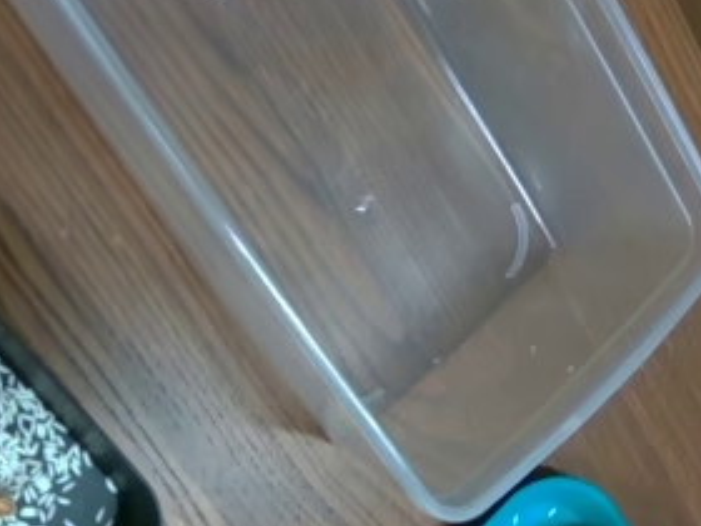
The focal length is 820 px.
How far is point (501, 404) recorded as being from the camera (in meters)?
0.407

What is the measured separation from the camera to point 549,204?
42.3cm

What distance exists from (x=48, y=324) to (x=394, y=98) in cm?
19.4

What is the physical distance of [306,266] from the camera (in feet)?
1.235

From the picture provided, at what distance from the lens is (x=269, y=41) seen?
375mm

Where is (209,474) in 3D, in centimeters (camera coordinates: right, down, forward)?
(-6.2, 9.3, 35.0)

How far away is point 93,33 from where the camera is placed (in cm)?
24.6

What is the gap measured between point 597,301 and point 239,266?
0.653ft

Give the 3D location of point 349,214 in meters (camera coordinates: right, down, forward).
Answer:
(-0.001, -0.023, 0.388)

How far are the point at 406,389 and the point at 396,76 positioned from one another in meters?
0.153

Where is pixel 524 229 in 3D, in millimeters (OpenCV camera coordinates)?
(90, -17, 429)

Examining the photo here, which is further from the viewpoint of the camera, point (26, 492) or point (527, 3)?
point (527, 3)

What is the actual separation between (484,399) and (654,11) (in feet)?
0.804

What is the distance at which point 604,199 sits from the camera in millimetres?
390

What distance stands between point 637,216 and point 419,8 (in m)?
0.145

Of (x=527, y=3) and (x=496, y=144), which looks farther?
(x=496, y=144)

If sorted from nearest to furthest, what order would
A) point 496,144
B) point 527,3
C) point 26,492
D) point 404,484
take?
point 404,484 < point 26,492 < point 527,3 < point 496,144

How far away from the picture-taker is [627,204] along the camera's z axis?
37.8cm

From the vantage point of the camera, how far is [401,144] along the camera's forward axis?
1.319ft

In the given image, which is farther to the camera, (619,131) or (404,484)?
(619,131)

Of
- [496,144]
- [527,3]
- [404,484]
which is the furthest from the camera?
[496,144]

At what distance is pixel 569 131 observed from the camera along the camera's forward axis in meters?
0.382

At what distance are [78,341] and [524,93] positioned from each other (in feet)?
0.762
